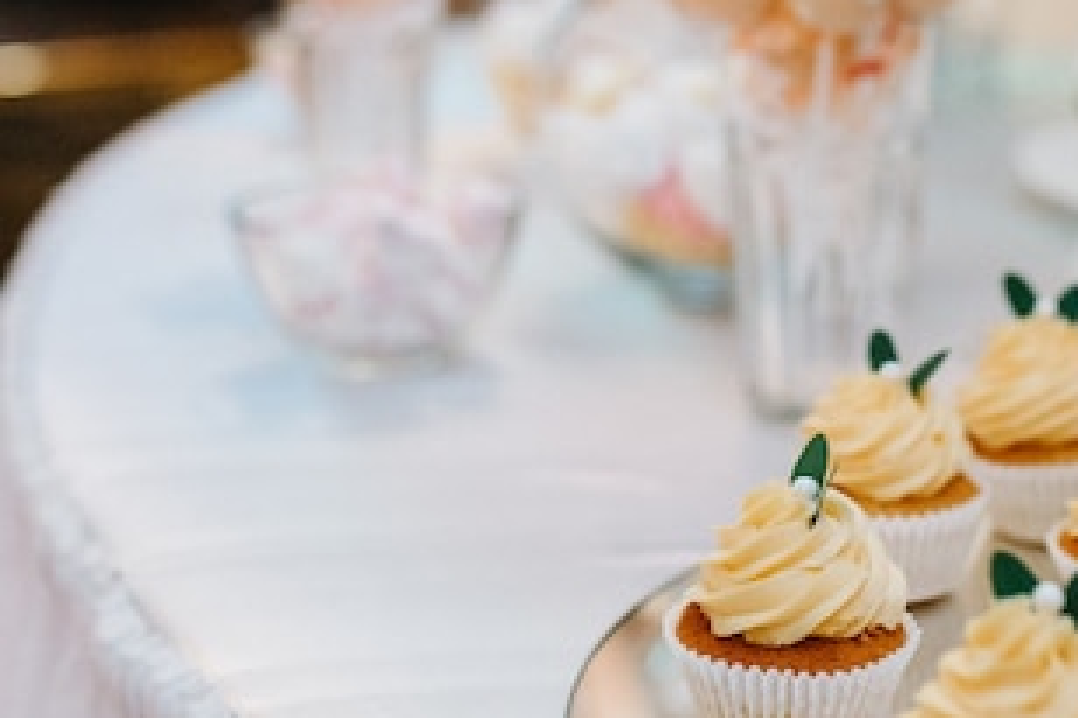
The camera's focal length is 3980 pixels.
How wide is the glass bowl seen at (379, 264) where the fingers would close on it, in feet? Answer in JSON. -> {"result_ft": 0.3}
